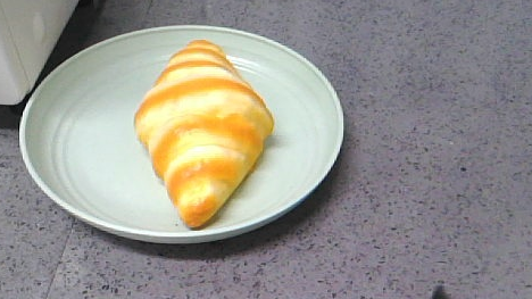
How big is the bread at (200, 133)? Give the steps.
True size ≈ 8.3 cm
Edge pixels: (157, 79), (240, 182)
Size in the image = √((240 - 157)² + (182 - 79)²) = 132 px
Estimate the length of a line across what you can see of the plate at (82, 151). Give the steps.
True size ≈ 19.1 cm
Edge pixels: (19, 134), (342, 134)
Size in the image = 342 - 19 = 323 px
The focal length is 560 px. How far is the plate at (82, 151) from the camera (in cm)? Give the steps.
Depth = focal length × true size / size in the image = 560 × 19.1 / 323 = 33.1 cm
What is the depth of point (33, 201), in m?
0.333
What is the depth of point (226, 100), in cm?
32.2
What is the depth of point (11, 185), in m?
0.341
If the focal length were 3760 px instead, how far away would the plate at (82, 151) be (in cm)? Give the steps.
Depth = focal length × true size / size in the image = 3760 × 19.1 / 323 = 222.3 cm
